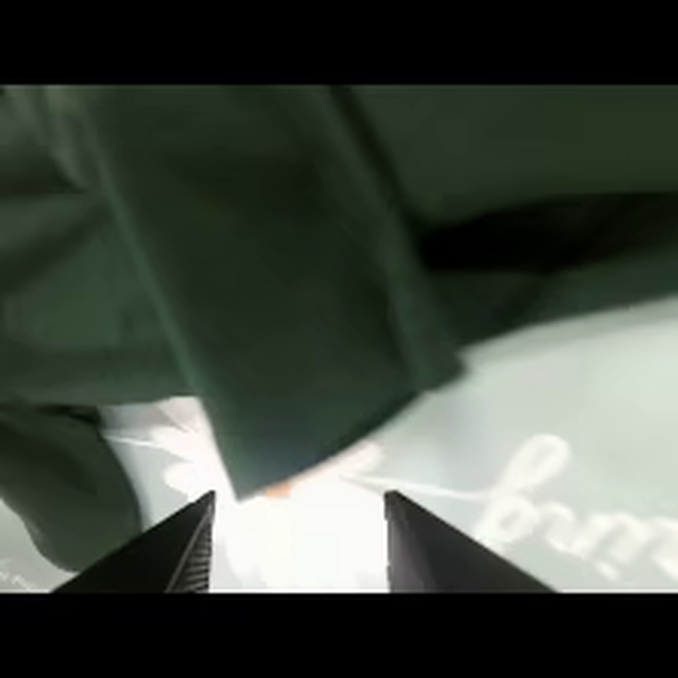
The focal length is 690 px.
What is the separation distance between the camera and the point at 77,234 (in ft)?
0.972

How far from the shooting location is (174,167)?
0.222m

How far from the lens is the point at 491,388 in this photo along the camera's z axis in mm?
213

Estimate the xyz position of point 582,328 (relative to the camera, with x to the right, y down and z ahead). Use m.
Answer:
(0.079, -0.013, 0.189)

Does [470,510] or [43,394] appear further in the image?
[43,394]

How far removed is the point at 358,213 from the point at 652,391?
0.319 feet

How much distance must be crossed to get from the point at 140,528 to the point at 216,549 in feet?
0.174

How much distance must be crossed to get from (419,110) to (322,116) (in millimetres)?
31

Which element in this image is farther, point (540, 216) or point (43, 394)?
point (43, 394)

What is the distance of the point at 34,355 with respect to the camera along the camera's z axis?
0.332 metres

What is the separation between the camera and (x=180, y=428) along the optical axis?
313 mm

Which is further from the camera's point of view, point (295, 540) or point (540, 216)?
point (295, 540)

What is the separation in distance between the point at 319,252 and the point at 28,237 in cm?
15.4

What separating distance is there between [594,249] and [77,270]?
21.6 centimetres

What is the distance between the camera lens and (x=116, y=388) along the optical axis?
29.9 centimetres

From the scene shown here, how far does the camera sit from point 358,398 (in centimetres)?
22.8

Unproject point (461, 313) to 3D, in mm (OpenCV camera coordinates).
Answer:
(50, -19, 207)

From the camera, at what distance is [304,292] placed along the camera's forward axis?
224 millimetres

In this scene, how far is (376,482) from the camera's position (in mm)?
254

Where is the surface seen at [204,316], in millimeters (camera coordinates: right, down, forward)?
(-29, -19, 223)

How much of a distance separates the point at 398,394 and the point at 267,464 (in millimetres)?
48
